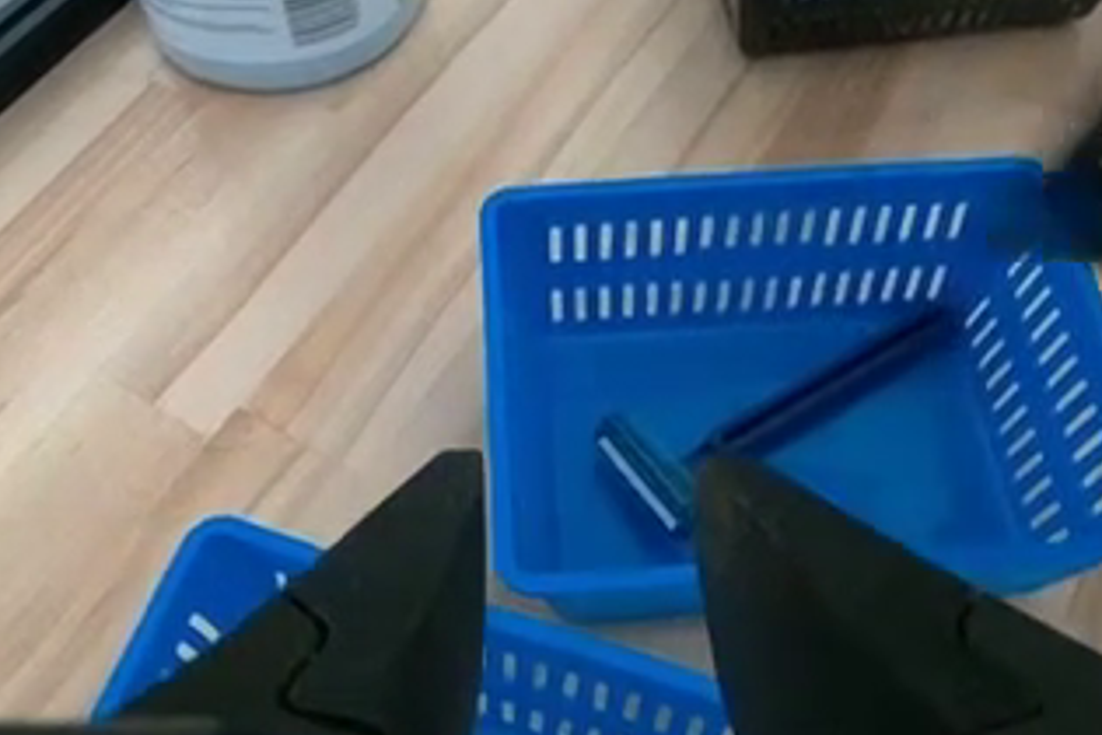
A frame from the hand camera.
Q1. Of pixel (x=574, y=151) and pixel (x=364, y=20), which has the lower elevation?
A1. pixel (x=574, y=151)

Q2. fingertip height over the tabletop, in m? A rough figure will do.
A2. roughly 0.19 m

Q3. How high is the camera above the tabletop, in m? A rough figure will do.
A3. roughly 0.29 m

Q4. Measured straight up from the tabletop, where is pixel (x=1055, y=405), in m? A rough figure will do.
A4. roughly 0.03 m

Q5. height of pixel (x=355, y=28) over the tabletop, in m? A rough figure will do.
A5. roughly 0.02 m

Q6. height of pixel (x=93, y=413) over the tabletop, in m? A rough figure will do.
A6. roughly 0.00 m

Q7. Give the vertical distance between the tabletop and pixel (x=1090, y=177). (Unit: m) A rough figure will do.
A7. roughly 0.15 m

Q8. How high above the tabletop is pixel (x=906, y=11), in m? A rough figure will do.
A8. roughly 0.02 m

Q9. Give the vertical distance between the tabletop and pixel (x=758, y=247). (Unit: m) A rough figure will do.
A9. roughly 0.03 m

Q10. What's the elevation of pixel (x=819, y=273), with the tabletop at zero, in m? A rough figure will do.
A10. roughly 0.02 m

